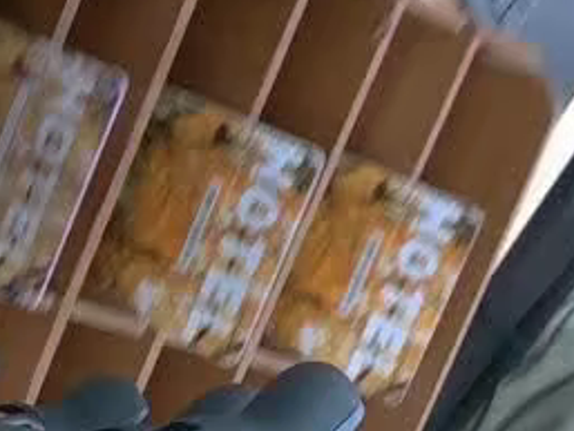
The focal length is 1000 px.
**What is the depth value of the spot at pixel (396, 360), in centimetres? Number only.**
27.1

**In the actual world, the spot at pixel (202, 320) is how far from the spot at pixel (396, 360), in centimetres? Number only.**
5.3

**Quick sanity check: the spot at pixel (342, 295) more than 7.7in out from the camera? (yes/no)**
yes

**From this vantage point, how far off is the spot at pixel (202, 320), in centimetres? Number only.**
25.4

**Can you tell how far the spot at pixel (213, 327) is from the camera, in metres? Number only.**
0.255

